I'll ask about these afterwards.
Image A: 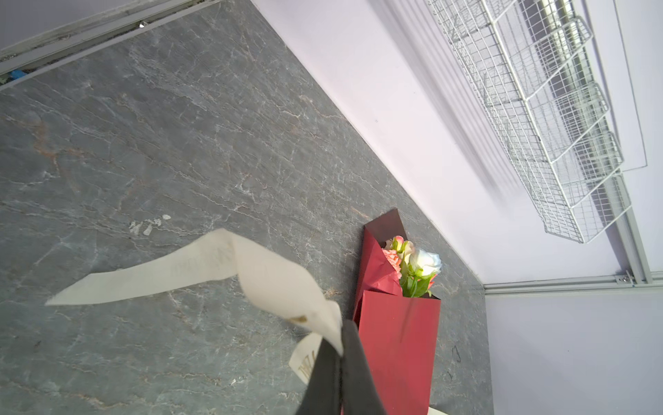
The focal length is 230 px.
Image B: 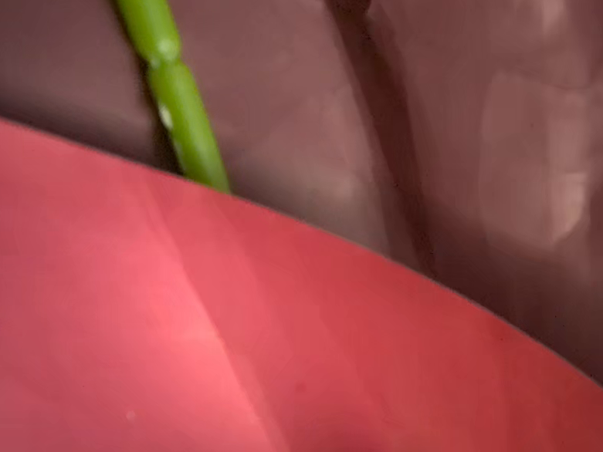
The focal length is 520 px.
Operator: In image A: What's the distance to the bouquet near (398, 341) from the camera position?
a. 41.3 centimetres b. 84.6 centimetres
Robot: a
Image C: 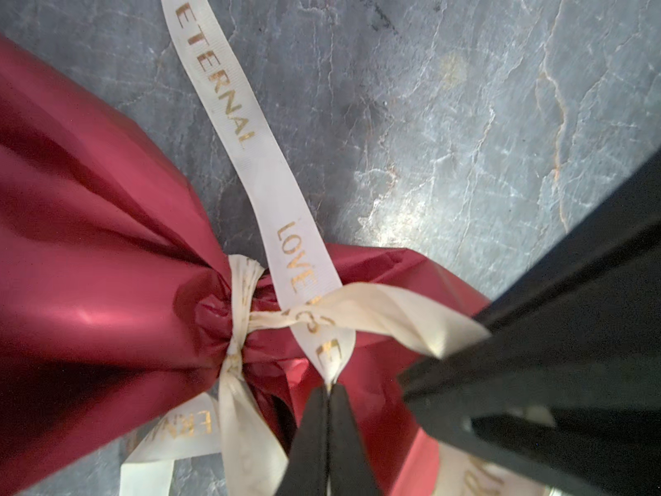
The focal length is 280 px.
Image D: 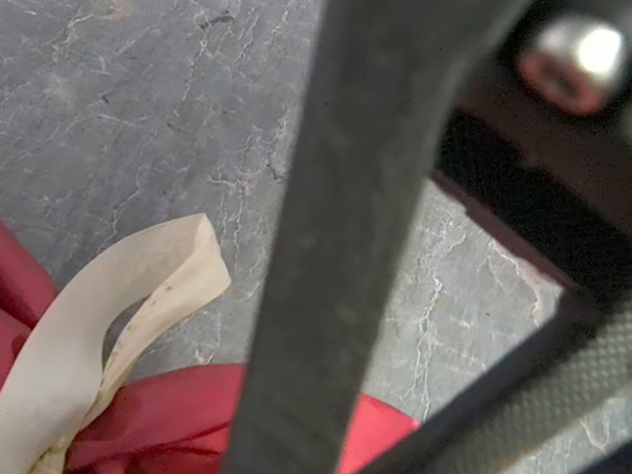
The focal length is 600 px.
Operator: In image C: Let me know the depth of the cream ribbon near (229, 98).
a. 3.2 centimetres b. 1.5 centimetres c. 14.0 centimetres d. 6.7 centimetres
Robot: c
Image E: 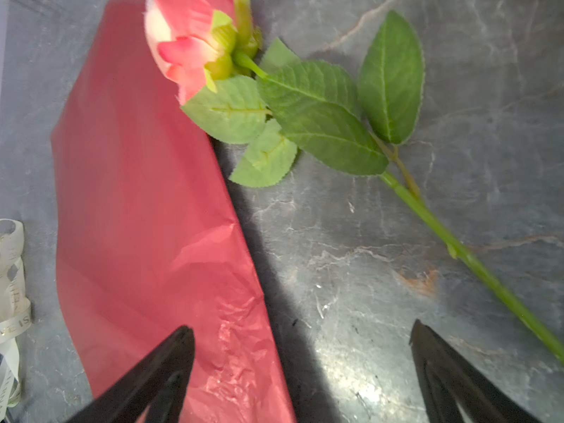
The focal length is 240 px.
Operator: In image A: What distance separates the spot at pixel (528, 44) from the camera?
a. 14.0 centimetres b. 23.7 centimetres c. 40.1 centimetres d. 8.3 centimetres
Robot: c
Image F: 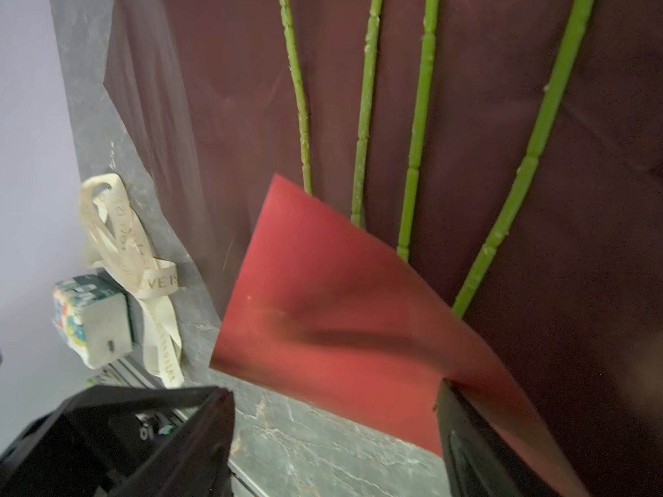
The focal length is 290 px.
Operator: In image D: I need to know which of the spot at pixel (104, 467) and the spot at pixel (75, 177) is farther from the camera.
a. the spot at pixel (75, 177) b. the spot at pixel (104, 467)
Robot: a
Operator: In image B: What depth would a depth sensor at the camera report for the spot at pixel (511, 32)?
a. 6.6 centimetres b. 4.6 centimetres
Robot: a
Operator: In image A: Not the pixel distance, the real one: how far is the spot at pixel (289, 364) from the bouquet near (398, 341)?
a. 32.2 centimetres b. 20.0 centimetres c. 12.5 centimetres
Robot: b
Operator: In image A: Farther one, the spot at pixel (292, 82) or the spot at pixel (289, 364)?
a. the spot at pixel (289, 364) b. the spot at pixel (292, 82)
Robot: b
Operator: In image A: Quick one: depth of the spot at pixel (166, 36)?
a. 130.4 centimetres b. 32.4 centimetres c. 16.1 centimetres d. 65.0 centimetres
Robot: b
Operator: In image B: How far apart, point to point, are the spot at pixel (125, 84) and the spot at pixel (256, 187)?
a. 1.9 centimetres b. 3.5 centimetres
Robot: a
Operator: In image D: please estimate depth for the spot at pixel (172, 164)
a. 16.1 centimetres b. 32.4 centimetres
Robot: b
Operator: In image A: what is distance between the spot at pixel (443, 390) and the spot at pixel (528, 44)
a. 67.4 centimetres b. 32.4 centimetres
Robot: a
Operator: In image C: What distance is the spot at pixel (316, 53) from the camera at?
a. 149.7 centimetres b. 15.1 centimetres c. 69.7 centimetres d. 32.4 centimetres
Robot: b
